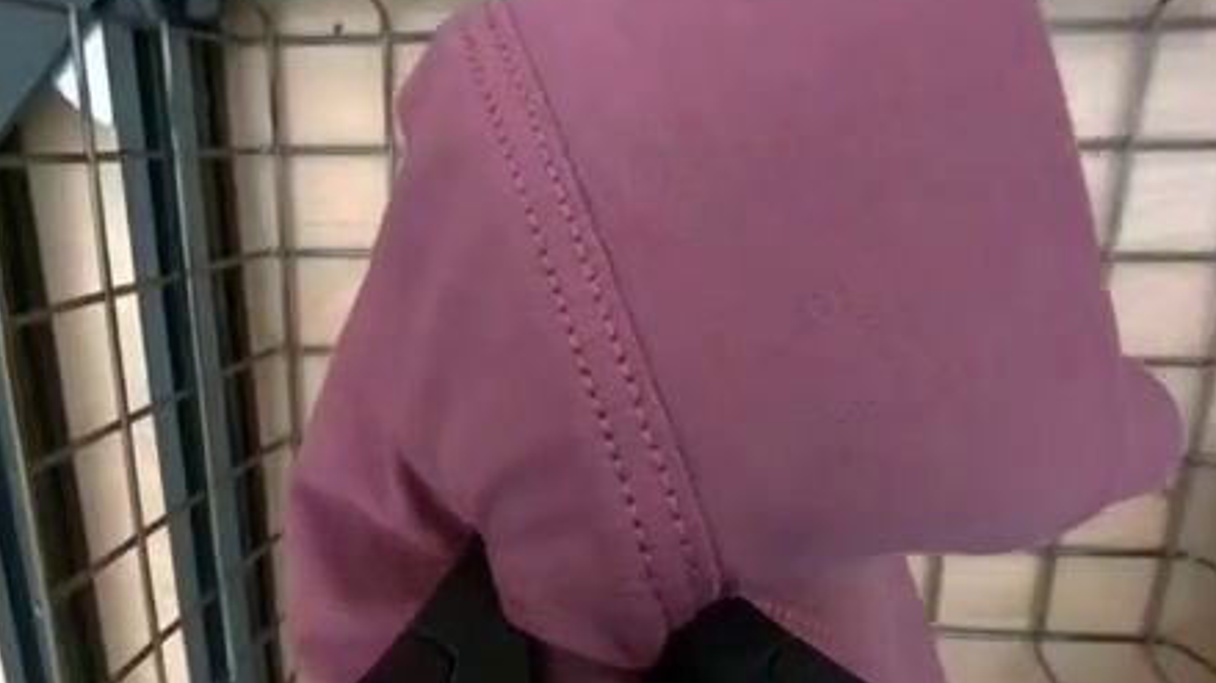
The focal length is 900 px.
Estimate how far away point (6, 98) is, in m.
0.199
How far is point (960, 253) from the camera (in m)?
0.081
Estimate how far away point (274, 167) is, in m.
0.218
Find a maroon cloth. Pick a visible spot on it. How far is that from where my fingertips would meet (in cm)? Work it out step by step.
Where the fingertips would meet: pixel (570, 555), depth ≈ 11.0 cm
Maroon cloth: pixel (730, 366), depth ≈ 8.0 cm
Ahead = object depth − fingertip depth = 8.0 − 11.0 = -3.0 cm
Right of the fingertips ≈ 1.1 cm
Down from the fingertips ≈ -2.2 cm
Straight-line distance = √(ahead² + right² + down²) = √((-3.0)² + 1.1² + (-2.2)²) = 3.9 cm
